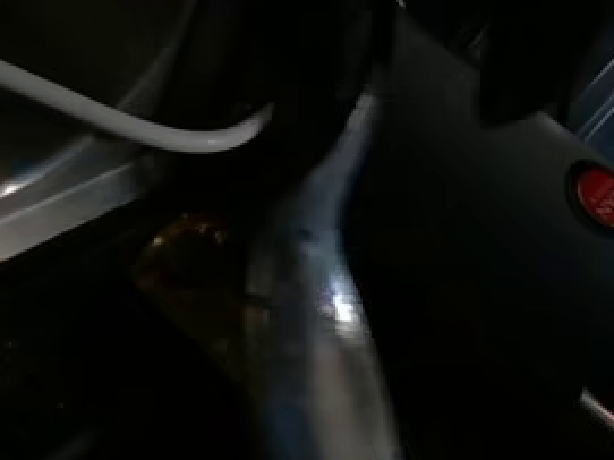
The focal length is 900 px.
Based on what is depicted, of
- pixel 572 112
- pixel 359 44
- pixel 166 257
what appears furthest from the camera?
pixel 572 112

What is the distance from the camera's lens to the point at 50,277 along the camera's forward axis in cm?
45.1

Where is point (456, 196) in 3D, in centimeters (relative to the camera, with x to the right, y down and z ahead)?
(7.3, -1.7, 44.0)

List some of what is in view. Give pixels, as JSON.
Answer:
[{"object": "handle", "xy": [334, 363]}]

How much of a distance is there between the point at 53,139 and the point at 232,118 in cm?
8.8

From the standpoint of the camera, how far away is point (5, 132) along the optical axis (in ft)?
1.39

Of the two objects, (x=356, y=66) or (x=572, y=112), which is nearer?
(x=356, y=66)

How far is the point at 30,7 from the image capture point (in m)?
0.43

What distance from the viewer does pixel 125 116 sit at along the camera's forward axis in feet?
1.38

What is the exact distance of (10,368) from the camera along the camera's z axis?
464 millimetres

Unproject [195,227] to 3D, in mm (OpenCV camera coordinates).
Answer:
(-63, -1, 518)

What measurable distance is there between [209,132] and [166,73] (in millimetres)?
35

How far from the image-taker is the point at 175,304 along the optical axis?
49.0 cm

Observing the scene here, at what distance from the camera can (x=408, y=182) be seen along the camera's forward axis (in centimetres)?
44.7

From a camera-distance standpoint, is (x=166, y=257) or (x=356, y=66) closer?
(x=356, y=66)

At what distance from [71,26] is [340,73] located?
0.38 metres

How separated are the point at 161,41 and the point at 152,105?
1.38 inches

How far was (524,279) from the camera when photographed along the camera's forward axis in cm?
43.0
